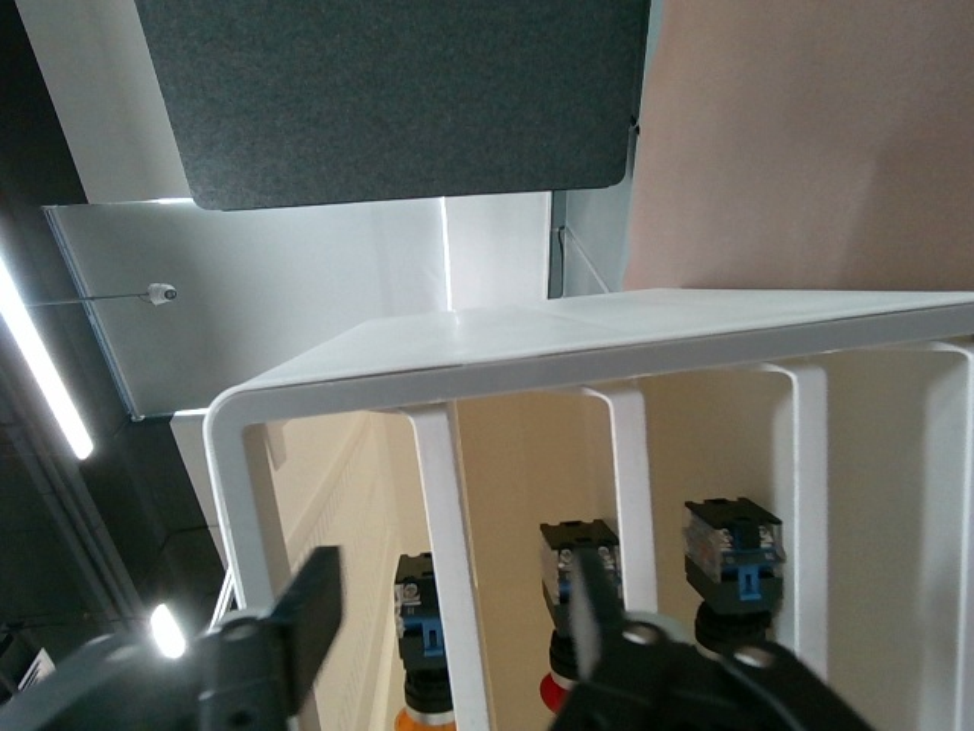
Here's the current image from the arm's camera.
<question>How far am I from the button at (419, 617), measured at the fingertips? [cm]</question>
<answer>8.9 cm.</answer>
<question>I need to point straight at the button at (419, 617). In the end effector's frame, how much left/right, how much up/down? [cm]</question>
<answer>2.0 cm to the left, 4.5 cm down.</answer>
